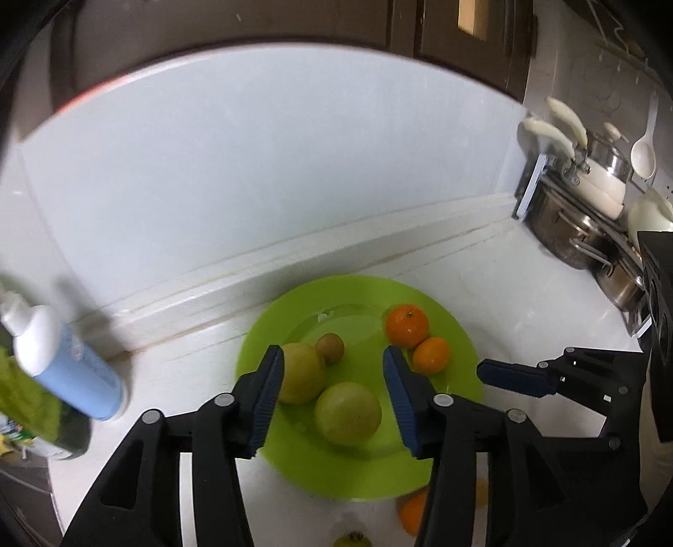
the camera and the spot at pixel <305, 398> less than 4 inches apart?
(A) Yes
(B) No
=> (B) No
Let me know whether the spot at pixel <184, 88> is farther from the camera than 2 inches.
(A) No
(B) Yes
=> (B) Yes
Can you see whether the spot at pixel <214, 78> or the spot at pixel <138, 319> is farther from the camera?
(A) the spot at pixel <138, 319>
(B) the spot at pixel <214, 78>
=> (A) the spot at pixel <138, 319>
Find the distance between the spot at pixel <531, 316> and the camera.
(A) 11.0 inches
(B) 21.3 inches
=> (A) 11.0 inches
Roughly how far is the spot at pixel <531, 316> from the spot at pixel <316, 327> in the actual scene?
(A) 11.5 inches
(B) 7.9 inches
=> (A) 11.5 inches
I want to know how far the spot at pixel <214, 78> is from the spot at pixel <184, 88>. (in inches)
=> 0.9 inches
Using depth, how far is the spot at pixel <295, 194> from the spot at pixel <138, 319>?
(A) 7.9 inches
(B) 17.2 inches
=> (A) 7.9 inches
